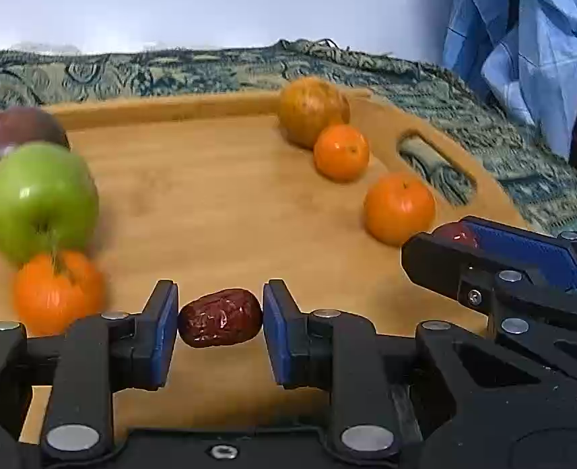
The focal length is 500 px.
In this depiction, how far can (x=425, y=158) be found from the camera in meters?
0.395

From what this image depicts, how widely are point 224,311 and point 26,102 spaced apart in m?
0.319

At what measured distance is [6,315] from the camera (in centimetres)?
19.9

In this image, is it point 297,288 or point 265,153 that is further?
point 265,153

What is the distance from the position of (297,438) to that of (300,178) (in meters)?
0.269

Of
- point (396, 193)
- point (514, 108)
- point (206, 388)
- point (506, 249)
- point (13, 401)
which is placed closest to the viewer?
point (13, 401)

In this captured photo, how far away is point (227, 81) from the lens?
47.0 centimetres

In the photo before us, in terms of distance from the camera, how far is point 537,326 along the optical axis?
0.115m

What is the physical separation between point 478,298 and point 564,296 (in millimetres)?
31

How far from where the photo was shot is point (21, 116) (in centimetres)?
24.7

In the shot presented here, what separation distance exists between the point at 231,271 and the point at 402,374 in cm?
16.2

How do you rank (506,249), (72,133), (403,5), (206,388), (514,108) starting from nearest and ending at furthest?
(506,249)
(206,388)
(72,133)
(514,108)
(403,5)

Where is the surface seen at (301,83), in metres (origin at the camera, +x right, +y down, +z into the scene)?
(0.010, -0.104, 0.336)

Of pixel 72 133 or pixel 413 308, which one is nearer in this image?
pixel 413 308

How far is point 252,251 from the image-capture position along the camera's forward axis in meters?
0.267

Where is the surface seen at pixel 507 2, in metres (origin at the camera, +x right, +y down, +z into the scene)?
(0.356, -0.346, 0.675)

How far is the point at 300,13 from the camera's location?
66.7cm

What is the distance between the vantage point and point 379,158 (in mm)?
367

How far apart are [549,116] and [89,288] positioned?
0.621m

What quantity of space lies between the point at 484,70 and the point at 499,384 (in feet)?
2.254

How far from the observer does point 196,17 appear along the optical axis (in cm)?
60.9

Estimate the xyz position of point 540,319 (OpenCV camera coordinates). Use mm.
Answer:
(68, 24, 122)

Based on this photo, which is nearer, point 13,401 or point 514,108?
point 13,401
